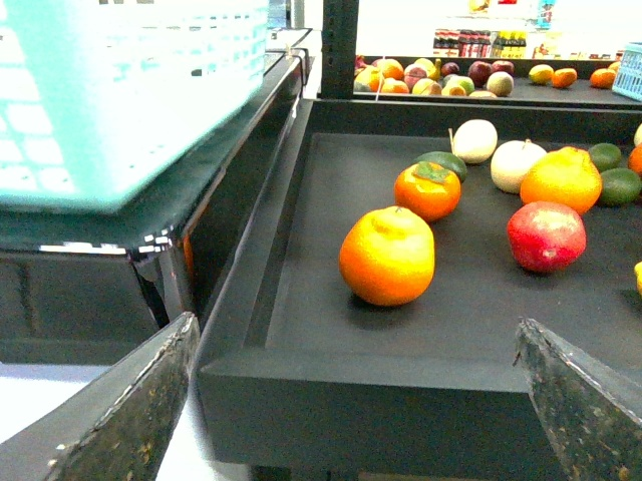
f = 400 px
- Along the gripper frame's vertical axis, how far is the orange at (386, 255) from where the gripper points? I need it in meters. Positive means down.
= 0.111
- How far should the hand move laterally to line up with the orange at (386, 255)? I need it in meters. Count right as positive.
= 0.049
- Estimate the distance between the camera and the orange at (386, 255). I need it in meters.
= 0.346
